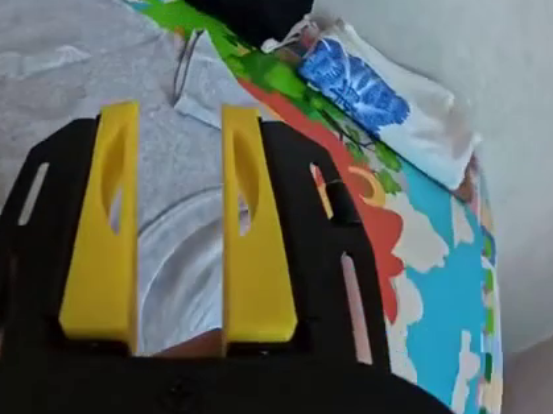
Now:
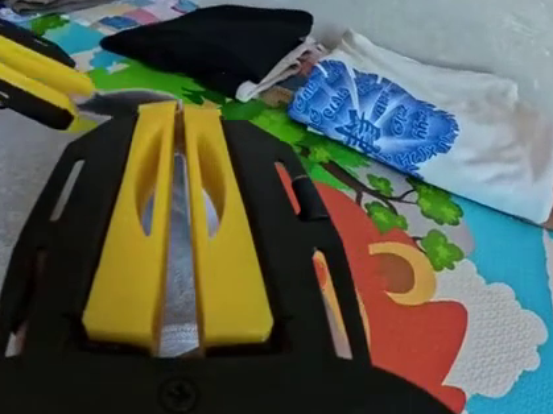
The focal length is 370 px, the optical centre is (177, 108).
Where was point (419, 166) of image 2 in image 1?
[379, 128]
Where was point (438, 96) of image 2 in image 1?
[398, 87]
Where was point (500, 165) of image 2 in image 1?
[433, 143]
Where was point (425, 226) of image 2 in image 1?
[379, 166]
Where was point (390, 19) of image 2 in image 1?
[373, 18]
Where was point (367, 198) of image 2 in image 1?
[345, 139]
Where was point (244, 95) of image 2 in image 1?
[267, 48]
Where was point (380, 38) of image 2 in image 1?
[362, 32]
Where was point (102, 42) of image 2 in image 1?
out of view
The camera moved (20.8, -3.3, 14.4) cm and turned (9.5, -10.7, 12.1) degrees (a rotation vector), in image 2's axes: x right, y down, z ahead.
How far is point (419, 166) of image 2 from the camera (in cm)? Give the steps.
In image 1: (379, 128)
Lens distortion: too large to triangulate
Estimated depth ≈ 44.8 cm
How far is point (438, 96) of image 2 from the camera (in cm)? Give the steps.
In image 1: (398, 87)
Lens distortion: too large to triangulate
Estimated depth ≈ 62.1 cm
